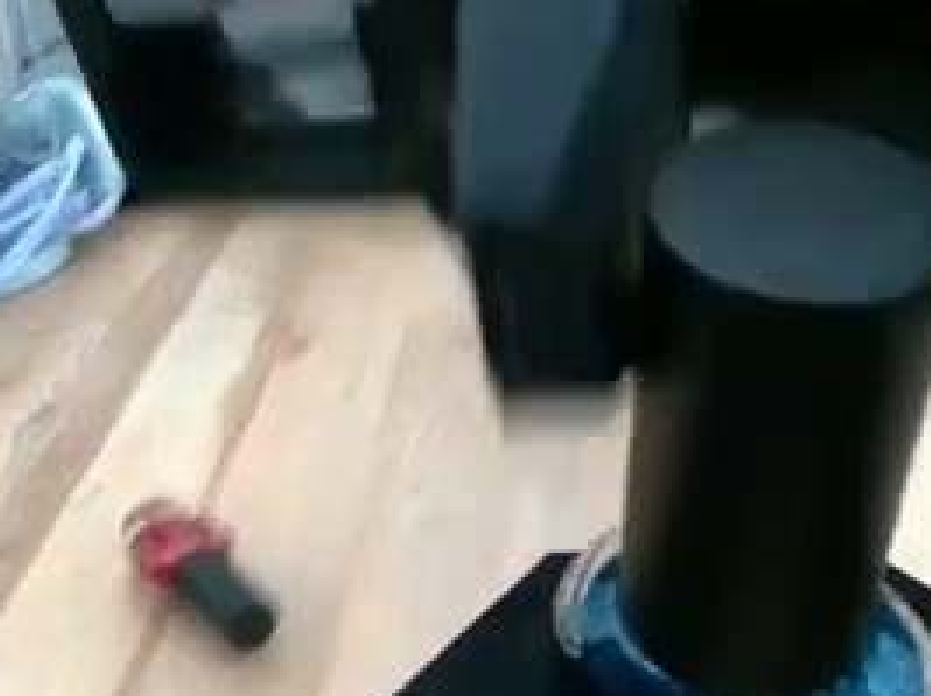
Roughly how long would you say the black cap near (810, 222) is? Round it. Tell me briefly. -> 4 centimetres end to end.
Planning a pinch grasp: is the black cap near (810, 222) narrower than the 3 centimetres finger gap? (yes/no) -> yes
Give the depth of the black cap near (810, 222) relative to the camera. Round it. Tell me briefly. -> About 6 centimetres from the camera.
